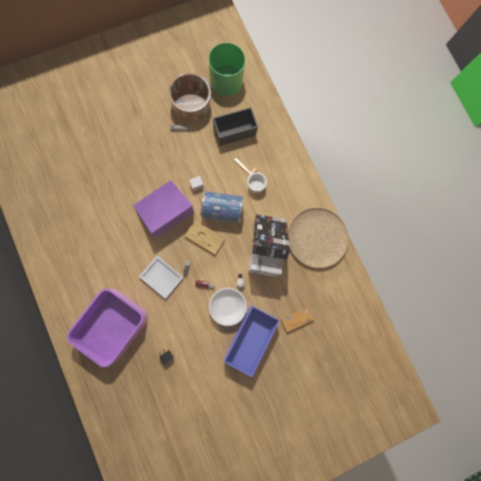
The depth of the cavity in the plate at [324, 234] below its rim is 0.6in.
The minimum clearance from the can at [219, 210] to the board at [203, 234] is 0.7in.
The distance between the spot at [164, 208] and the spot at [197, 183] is 4.6in.
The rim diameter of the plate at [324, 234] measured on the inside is 6.6in.
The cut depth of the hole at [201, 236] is 0.3in.
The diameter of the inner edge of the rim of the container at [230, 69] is 3.9in.
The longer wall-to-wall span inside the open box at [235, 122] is 4.2in.
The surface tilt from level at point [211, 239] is 0°.
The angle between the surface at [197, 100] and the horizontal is 0°.
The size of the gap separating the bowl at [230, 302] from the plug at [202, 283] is 0.8in.
